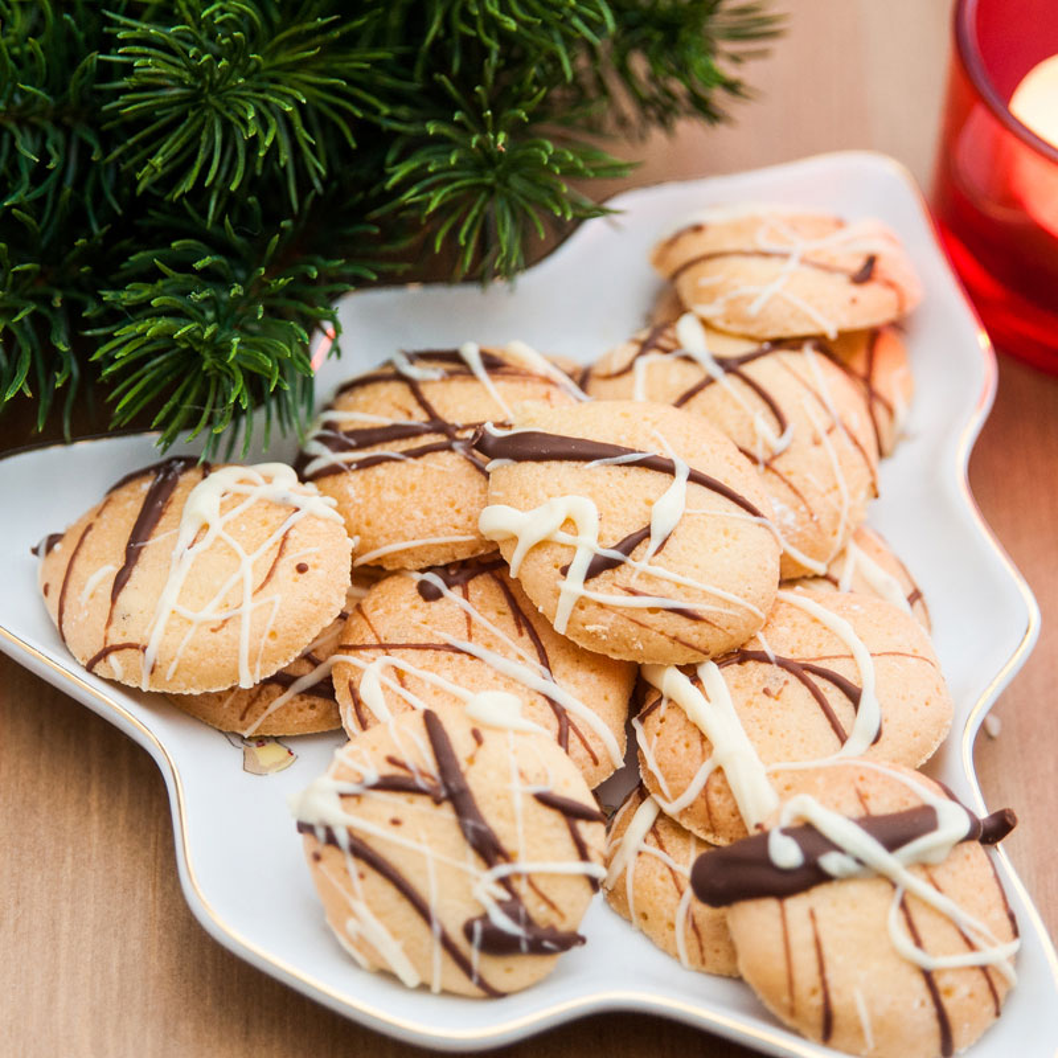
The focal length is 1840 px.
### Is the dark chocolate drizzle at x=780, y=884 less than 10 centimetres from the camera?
No

